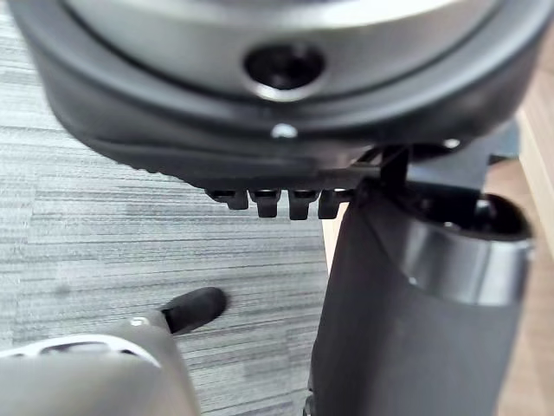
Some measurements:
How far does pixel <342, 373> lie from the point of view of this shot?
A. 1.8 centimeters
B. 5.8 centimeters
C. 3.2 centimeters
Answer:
B
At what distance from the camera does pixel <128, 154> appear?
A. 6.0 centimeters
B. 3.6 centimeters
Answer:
A
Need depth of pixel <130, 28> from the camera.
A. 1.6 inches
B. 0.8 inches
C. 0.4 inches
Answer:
A
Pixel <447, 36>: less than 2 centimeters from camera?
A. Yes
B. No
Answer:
B
